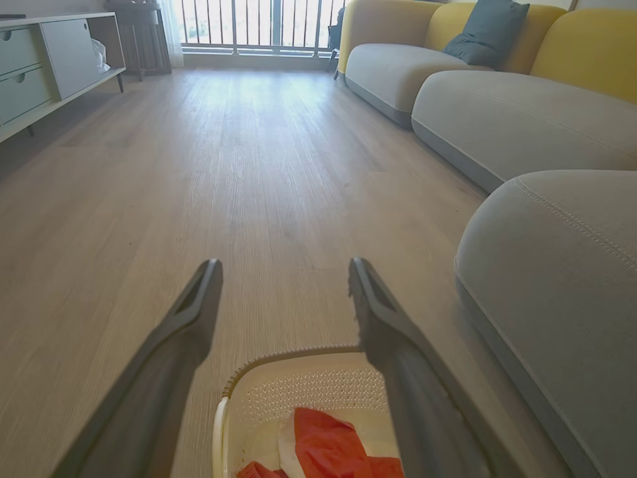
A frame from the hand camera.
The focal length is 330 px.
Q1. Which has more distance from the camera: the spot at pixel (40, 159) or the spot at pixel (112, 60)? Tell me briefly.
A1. The spot at pixel (112, 60) is further away.

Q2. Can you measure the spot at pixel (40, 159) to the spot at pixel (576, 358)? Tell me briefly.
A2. 177.3 centimeters or so.

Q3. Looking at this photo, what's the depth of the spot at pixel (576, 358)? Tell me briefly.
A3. Maybe 44.8 centimeters.

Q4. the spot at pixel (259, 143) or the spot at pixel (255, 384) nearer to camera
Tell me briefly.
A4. The nearer one is the spot at pixel (255, 384).

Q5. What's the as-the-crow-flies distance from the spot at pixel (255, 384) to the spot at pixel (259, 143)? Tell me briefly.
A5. roughly 128.1 centimeters

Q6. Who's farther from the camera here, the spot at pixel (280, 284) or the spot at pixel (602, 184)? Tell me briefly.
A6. The spot at pixel (280, 284), by depth.

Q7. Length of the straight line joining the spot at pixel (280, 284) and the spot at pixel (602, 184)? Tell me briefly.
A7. Roughly 63.7 centimeters in a straight line.

